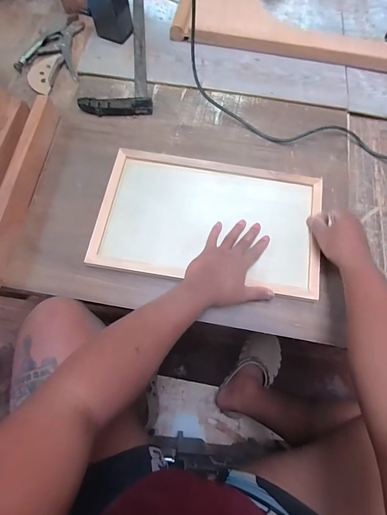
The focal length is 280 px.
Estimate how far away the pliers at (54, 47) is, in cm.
66.8
